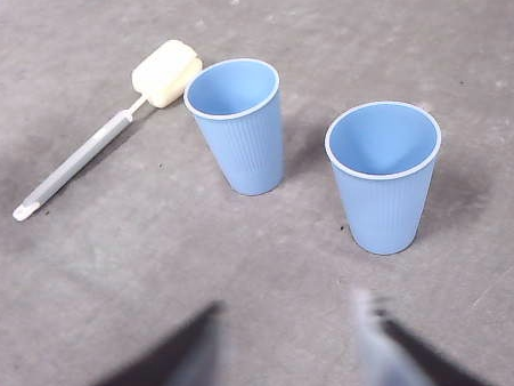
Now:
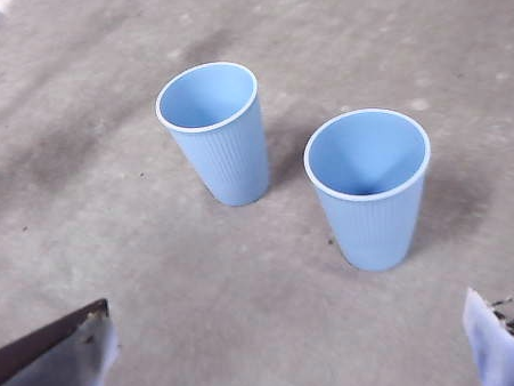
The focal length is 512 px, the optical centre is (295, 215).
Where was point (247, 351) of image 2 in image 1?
[265, 324]
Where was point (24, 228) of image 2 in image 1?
[47, 212]
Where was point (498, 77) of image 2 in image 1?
[497, 84]
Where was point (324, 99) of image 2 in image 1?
[334, 101]
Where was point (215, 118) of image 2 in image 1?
[240, 107]
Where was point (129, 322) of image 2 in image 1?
[151, 298]
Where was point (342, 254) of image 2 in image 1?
[353, 238]
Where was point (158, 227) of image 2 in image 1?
[178, 213]
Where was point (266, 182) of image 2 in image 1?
[280, 173]
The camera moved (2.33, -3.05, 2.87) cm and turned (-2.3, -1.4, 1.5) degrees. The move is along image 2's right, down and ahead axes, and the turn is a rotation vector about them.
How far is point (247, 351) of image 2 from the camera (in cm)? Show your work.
Match in image 1: (265, 324)
Lens distortion: small
Corrected for the turn = (265, 324) rotated by (2.3, 1.4, -1.5) degrees = (280, 303)
Disparity in y = 303 − 351 = -48 px
Pixels from centre = 303 − 215 = 88 px
Depth = (focal length × move down − pixels from centre × move ahead) / disparity = (512 × (-3.05) − 88 × 2.87) / (-48) = (-1561.6 − 252.56) / (-48) = -1814.16 / (-48) = 37.8 cm
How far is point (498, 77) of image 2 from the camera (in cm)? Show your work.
Match in image 1: (497, 84)
Lens distortion: small
Corrected for the turn = (497, 84) rotated by (2.3, 1.4, -1.5) degrees = (510, 55)
Disparity in y = 55 − 77 = -22 px
Pixels from centre = 55 − 215 = -160 px
Depth = (focal length × move down − pixels from centre × move ahead) / disparity = (512 × (-3.05) − (-160) × 2.87) / (-22) = (-1561.6 − (-459.2)) / (-22) = -1102.4 / (-22) = 50.1 cm
